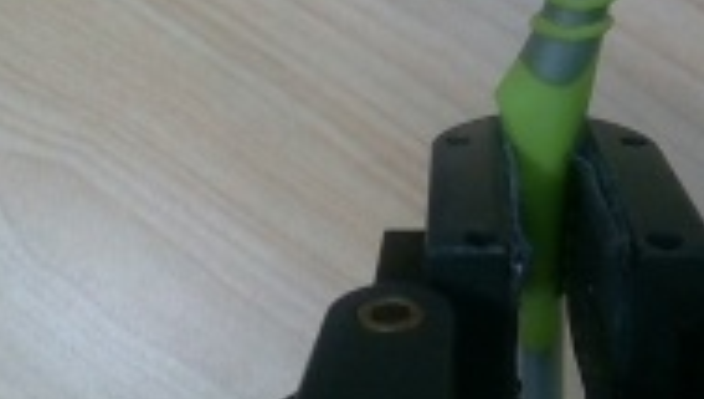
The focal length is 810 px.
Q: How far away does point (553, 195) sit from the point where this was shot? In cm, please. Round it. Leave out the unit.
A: 10
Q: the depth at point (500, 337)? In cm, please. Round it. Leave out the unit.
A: 8
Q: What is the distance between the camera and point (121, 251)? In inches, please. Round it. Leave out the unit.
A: 8
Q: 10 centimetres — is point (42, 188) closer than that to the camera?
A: no
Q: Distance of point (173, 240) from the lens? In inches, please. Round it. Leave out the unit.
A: 8
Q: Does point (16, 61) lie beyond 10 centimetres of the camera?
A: yes
